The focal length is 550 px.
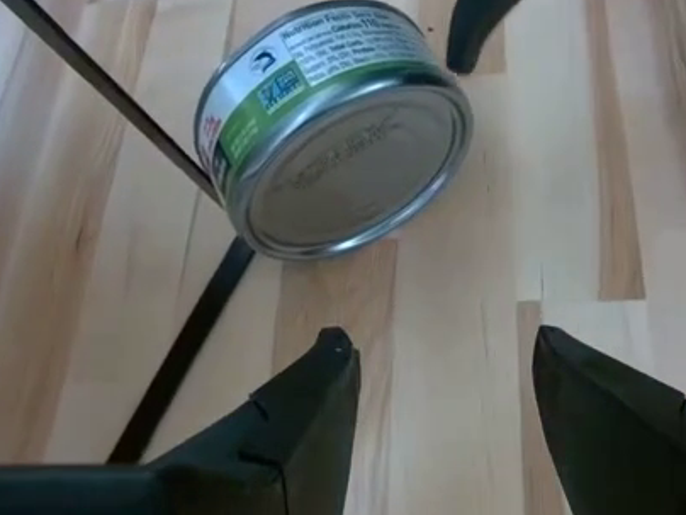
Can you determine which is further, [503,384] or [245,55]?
[503,384]

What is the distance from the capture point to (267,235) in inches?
6.99

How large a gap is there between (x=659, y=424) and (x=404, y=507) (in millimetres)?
128

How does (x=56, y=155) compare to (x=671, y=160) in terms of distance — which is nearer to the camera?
(x=671, y=160)

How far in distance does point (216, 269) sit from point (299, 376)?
0.150 m

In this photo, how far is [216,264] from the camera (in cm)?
22.7

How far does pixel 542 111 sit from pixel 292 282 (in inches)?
4.73

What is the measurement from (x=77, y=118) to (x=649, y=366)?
27.3 cm

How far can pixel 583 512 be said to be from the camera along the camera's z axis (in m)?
0.081

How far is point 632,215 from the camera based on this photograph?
0.619 feet

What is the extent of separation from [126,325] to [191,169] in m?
0.083

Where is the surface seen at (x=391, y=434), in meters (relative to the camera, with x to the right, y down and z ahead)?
(0.017, 0.060, 0.184)

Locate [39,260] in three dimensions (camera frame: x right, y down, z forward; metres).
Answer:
(-0.131, 0.002, 0.251)

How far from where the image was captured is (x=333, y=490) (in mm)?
83

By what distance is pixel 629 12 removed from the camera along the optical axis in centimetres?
21.9

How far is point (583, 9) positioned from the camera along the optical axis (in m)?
0.226

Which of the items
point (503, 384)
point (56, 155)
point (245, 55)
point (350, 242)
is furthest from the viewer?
point (56, 155)

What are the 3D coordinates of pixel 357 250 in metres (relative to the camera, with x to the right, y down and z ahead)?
(0.006, -0.003, 0.212)

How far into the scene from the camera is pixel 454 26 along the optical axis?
133 millimetres

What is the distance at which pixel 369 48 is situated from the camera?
0.479ft

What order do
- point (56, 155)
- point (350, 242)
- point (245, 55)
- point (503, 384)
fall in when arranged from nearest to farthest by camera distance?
point (245, 55), point (503, 384), point (350, 242), point (56, 155)

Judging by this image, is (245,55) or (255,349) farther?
(255,349)

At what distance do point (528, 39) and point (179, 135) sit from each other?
160 mm
